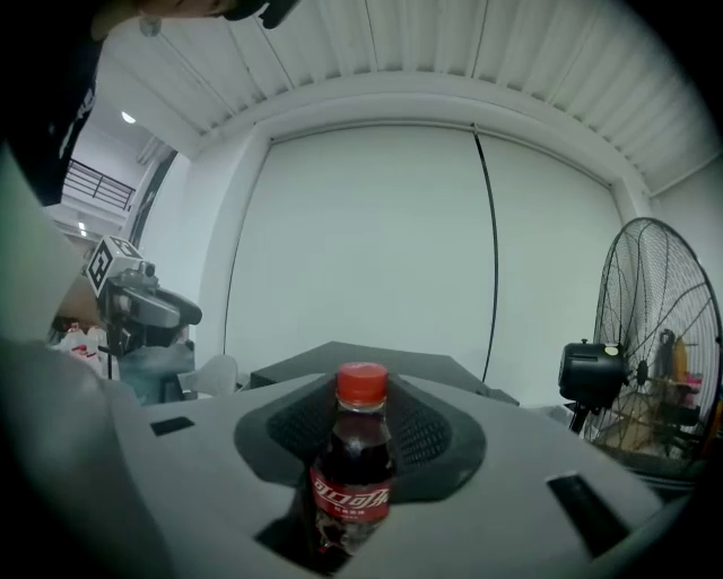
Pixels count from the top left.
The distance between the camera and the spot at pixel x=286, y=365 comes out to 27.2 centimeters.
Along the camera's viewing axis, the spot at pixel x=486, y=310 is 76.9 centimeters out.
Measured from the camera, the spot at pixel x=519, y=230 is 76.6 centimeters away.
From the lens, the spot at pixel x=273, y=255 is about 102.4 centimeters away.
